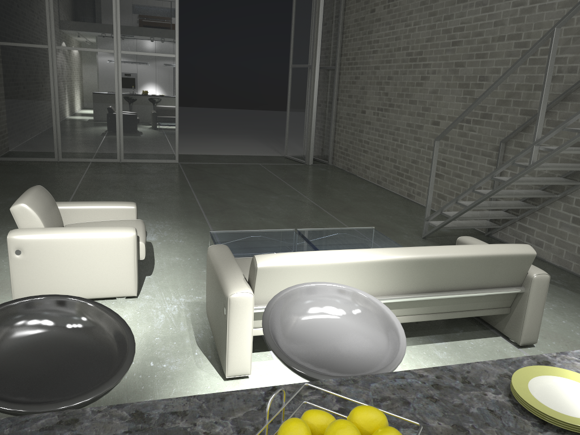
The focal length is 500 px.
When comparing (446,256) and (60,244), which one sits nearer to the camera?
(446,256)

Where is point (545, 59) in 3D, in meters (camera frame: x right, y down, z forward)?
(2.61, -1.61, 5.13)

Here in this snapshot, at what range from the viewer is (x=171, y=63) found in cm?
938

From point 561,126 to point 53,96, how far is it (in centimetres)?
825

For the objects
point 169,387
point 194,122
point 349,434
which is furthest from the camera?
point 194,122

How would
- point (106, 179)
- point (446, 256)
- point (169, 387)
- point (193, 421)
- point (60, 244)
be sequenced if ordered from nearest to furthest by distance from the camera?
point (193, 421) → point (169, 387) → point (446, 256) → point (60, 244) → point (106, 179)

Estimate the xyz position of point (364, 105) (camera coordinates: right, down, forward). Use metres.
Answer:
(1.37, -2.07, 9.25)

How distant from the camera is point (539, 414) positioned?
98 cm

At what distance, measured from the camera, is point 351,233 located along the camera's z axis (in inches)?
190

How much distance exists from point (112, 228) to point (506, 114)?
4454 mm

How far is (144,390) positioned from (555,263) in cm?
422

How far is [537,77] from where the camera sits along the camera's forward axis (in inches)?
206

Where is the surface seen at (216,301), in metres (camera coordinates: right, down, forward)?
(-0.43, 0.49, 2.92)

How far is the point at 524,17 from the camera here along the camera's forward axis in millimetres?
5404

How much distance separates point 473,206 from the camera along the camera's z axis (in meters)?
4.87

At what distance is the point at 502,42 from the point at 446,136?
4.71ft

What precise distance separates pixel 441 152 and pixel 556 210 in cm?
215

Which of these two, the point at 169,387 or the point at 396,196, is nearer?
the point at 169,387

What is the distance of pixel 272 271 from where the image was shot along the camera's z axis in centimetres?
266

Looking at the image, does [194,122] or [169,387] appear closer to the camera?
[169,387]

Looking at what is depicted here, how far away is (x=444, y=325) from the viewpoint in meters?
3.60

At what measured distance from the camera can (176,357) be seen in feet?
9.76

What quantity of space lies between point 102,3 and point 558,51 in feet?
24.2
